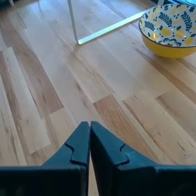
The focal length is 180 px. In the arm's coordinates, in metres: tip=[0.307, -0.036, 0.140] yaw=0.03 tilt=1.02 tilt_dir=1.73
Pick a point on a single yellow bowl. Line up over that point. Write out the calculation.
Single yellow bowl: pixel (177, 29)
Going straight down, the gripper lands at: (107, 182)
Gap right in the picture ≈ 0.164 m
Gap up in the picture ≈ 0.258 m
Picture right, in the arm's axes = (cos(yaw), sin(yaw)) = (cos(0.03), sin(0.03)) = (1.000, 0.030)
Picture up, in the arm's axes = (-sin(yaw), cos(yaw)) = (-0.030, 1.000)
Move = gap right × picture right + gap up × picture up = 0.164 × (1.000, 0.030) + 0.258 × (-0.030, 1.000) = (0.156, 0.263) m
Target = tip + move = (0.307, -0.036) + (0.156, 0.263) = (0.463, 0.227) m
Length of the move = √(0.156² + 0.263²) = 0.306 m
Lined up before the move (within 0.02 m)? 0.306 ≥ 0.02, so no
